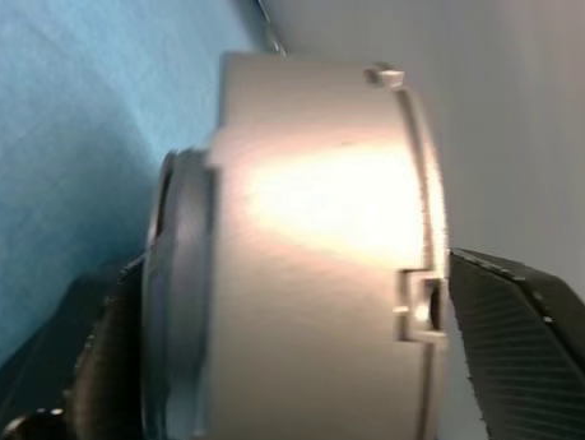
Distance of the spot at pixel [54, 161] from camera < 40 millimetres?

no

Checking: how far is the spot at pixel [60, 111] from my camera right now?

105 millimetres

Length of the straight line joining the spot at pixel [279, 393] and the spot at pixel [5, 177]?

60 millimetres

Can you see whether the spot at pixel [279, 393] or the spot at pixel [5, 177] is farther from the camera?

the spot at pixel [5, 177]

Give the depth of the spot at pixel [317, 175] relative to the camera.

72 millimetres

